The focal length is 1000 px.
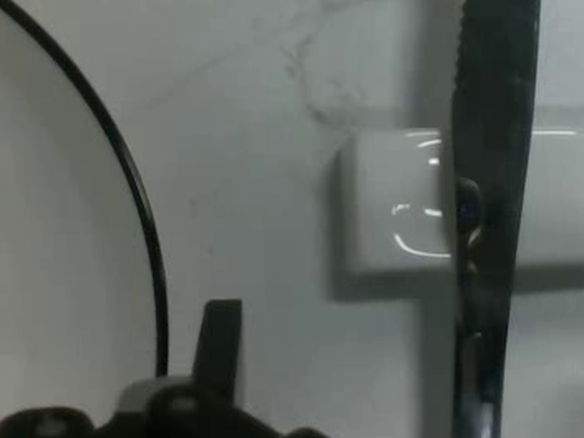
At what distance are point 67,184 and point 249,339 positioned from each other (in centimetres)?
5.3

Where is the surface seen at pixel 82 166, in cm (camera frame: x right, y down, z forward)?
(-4.7, -1.2, 22.3)

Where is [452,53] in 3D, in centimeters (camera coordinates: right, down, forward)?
(3.7, -3.9, 23.2)

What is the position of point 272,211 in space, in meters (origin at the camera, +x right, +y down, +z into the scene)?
(-0.004, -0.002, 0.225)

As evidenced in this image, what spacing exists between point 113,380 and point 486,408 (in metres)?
0.08

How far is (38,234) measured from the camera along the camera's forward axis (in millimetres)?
222

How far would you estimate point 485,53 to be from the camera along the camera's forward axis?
22.7 centimetres

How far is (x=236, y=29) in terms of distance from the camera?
23.1cm

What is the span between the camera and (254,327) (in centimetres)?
22.2

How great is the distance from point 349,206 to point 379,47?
40 millimetres

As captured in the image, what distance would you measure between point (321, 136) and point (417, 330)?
48mm

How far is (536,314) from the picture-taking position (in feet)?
0.74

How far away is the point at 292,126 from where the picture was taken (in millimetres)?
228

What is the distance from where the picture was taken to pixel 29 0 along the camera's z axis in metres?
0.23

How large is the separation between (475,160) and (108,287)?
84mm

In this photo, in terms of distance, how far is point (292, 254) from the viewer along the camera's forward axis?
0.22 m

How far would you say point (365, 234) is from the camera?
0.22 metres
